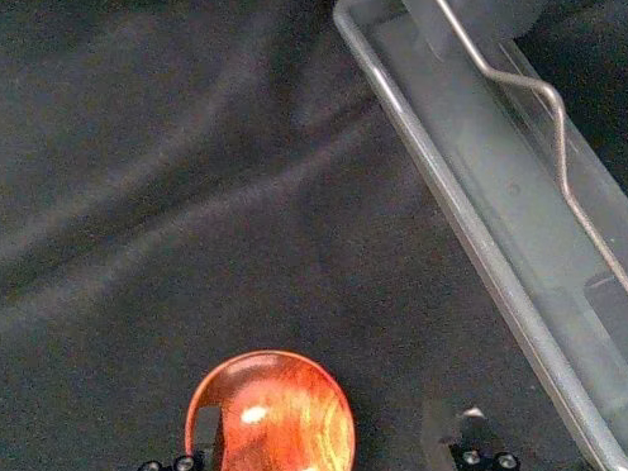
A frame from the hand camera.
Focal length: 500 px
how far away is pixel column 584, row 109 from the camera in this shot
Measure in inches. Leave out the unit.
9.2
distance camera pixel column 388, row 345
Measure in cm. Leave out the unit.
21.3
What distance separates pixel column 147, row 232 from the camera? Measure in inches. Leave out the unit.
8.8
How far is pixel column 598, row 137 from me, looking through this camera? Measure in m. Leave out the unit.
0.230
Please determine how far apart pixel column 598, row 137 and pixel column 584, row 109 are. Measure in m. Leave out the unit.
0.014
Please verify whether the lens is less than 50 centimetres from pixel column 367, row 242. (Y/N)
Y
